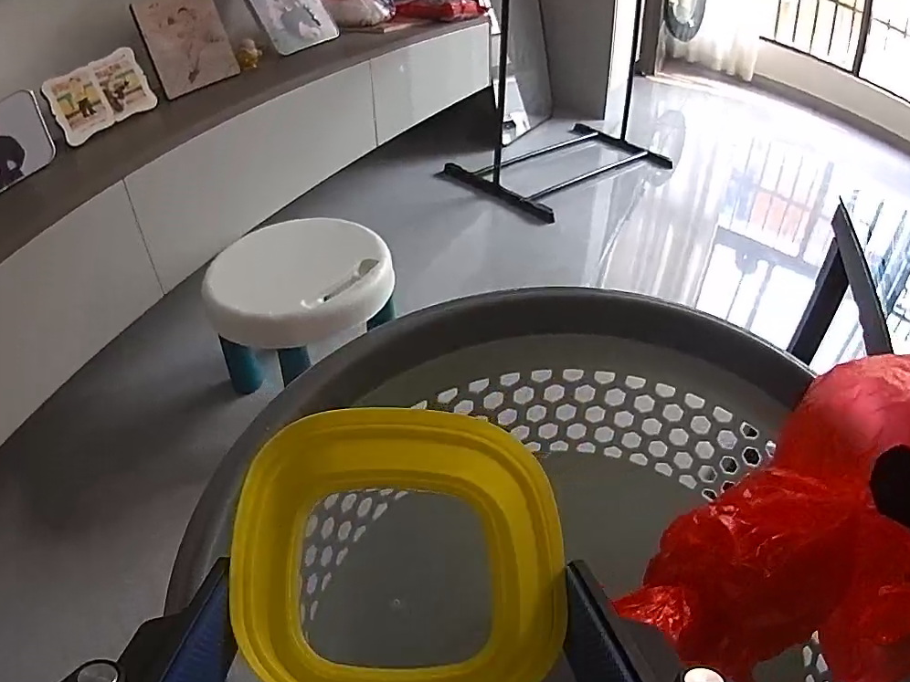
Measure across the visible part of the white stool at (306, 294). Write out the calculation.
Real span ≈ 24.0 cm
Endpoints: (214, 327), (392, 264)
Span in pixels = √((392 − 214)² + (327 − 264)²) = 189 px
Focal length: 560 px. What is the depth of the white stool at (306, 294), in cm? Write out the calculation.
Distance = focal length × real span / span in pixels = 560 × 24.0 / 189 = 71.1 cm
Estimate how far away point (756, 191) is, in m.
1.373
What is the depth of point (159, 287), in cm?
69.5
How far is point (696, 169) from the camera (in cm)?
142.9
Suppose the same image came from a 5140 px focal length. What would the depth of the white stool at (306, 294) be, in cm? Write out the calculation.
Distance = focal length × real span / span in pixels = 5140 × 24.0 / 189 = 652.7 cm
